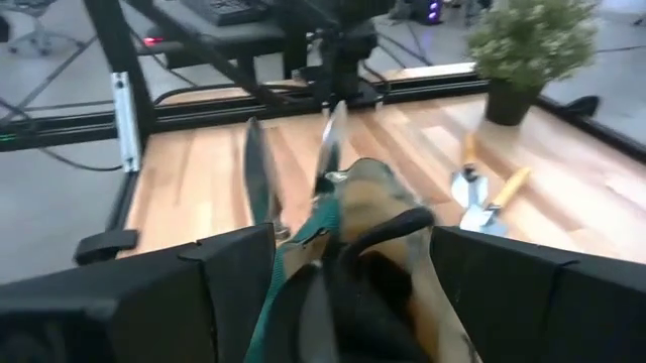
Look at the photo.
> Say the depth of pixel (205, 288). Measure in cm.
5.8
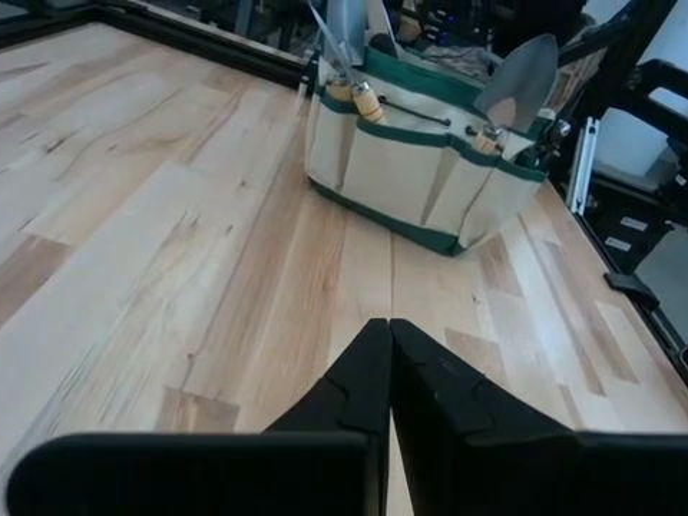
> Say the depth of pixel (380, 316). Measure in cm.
36.6
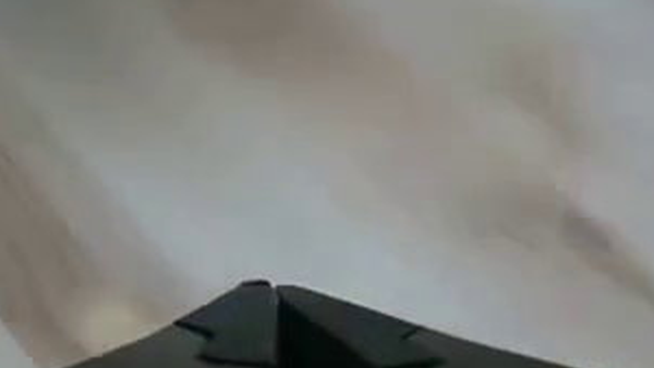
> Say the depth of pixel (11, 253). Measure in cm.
17.8
